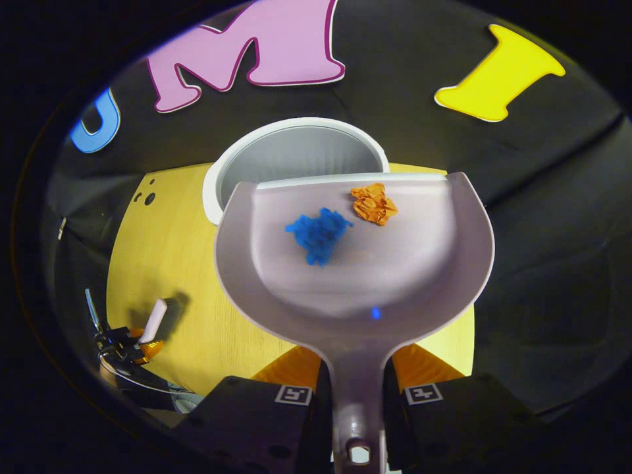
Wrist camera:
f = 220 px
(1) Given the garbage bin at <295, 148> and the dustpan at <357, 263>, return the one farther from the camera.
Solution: the garbage bin
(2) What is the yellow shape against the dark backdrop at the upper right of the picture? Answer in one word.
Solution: Letter
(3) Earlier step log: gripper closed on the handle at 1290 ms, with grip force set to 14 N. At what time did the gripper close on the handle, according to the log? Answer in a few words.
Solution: At 1290 ms
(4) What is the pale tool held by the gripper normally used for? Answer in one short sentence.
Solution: It is used to collect swept-up dirt and litter so it can be thrown away.
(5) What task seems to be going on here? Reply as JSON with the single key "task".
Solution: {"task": "emptying the dustpan's contents into the bin"}
